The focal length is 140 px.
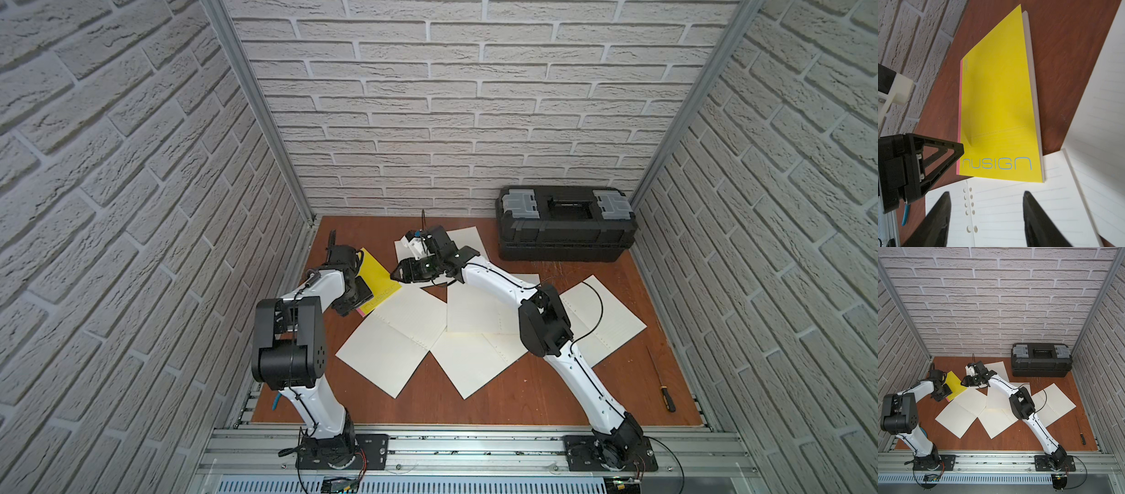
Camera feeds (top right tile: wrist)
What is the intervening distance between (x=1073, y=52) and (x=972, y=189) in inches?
8.28

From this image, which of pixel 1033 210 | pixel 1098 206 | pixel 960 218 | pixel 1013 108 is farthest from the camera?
pixel 960 218

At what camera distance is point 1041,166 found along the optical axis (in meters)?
0.150

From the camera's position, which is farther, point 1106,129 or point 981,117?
point 981,117

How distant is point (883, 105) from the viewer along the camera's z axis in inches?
6.32

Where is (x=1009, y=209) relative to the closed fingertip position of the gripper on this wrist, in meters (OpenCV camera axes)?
(0.017, 0.045, 0.071)

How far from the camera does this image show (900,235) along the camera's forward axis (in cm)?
33.2

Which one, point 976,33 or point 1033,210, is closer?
point 1033,210

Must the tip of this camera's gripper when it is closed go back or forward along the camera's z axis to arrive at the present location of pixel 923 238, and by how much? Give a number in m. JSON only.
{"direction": "back", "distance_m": 0.038}

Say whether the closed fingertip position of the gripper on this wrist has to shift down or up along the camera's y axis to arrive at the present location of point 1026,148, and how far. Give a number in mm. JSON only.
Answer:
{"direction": "up", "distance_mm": 23}

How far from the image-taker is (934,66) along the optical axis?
41.2 cm

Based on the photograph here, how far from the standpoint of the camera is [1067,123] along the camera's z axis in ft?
0.475

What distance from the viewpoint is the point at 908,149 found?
0.154 metres

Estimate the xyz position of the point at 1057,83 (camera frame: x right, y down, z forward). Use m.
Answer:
(0.061, -0.040, 0.156)

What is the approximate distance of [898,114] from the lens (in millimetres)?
409

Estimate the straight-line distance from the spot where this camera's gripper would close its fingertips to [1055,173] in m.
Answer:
0.077

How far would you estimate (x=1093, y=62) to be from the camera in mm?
139

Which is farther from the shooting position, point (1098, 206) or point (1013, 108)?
point (1013, 108)

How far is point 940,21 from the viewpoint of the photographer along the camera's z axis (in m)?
0.373

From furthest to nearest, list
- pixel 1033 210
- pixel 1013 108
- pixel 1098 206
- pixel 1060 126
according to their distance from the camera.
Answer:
pixel 1013 108, pixel 1060 126, pixel 1098 206, pixel 1033 210

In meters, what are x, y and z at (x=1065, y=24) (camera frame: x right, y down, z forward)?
(0.070, -0.103, 0.160)

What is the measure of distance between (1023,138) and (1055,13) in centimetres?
14.4

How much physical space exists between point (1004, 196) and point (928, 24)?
0.435 meters

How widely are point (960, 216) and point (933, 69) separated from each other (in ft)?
1.264

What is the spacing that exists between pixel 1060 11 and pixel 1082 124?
0.126 metres

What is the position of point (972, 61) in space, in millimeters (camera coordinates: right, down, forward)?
(-55, -108, 253)

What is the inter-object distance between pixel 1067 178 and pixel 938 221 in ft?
0.379
